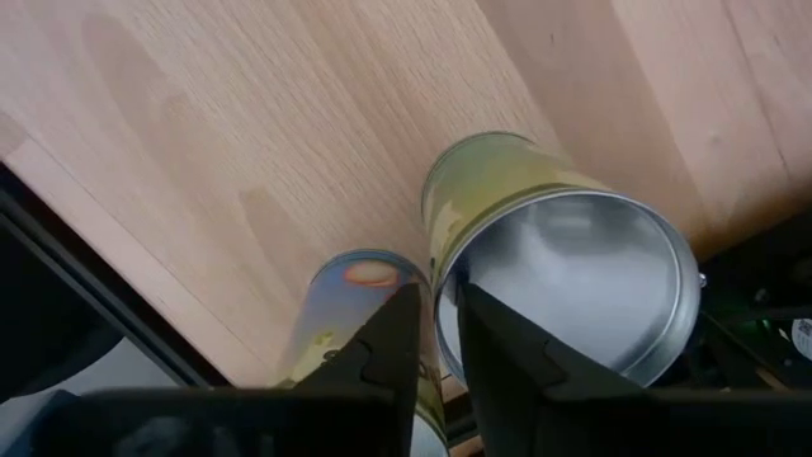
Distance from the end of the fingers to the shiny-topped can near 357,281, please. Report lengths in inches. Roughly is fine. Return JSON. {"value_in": 3}
